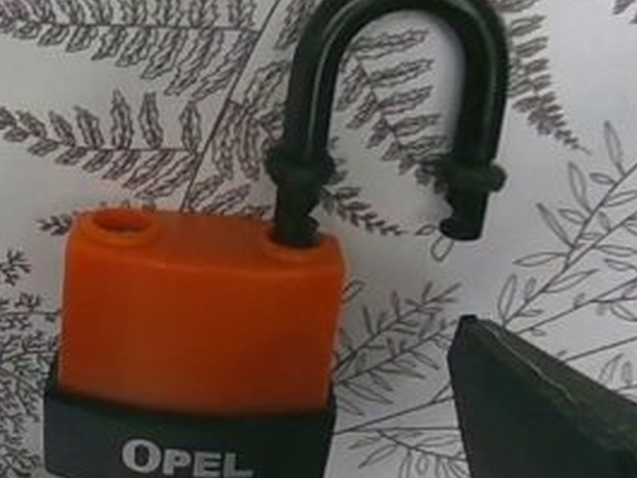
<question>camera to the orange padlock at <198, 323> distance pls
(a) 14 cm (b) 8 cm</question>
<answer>a</answer>
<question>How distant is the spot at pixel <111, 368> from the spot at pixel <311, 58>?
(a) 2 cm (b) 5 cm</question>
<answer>b</answer>
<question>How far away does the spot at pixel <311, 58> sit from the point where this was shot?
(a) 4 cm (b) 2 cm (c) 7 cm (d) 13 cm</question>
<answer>d</answer>
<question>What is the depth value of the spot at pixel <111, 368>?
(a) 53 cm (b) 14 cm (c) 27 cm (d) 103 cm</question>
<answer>b</answer>
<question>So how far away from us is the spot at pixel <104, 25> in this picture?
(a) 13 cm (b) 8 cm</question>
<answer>a</answer>
